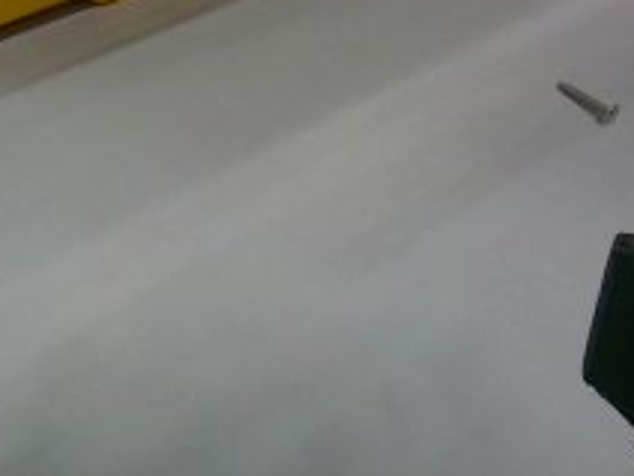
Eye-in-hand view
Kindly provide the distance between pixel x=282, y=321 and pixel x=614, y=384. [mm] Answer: 106
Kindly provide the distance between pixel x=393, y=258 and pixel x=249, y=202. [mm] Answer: 48
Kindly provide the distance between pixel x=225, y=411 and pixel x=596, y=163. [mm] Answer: 152
